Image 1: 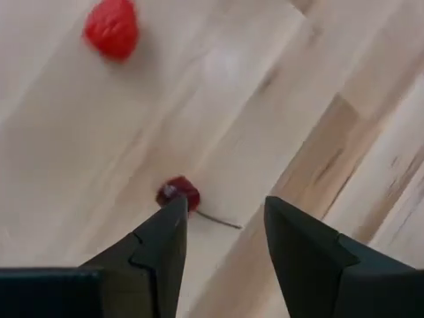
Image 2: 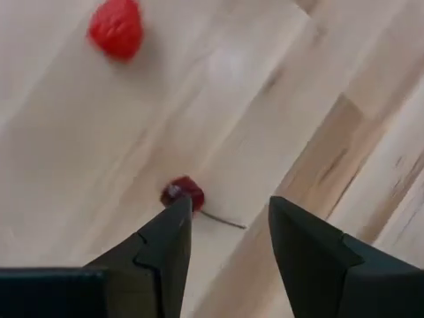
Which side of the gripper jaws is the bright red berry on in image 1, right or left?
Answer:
left
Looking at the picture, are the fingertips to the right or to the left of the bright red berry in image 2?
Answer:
right
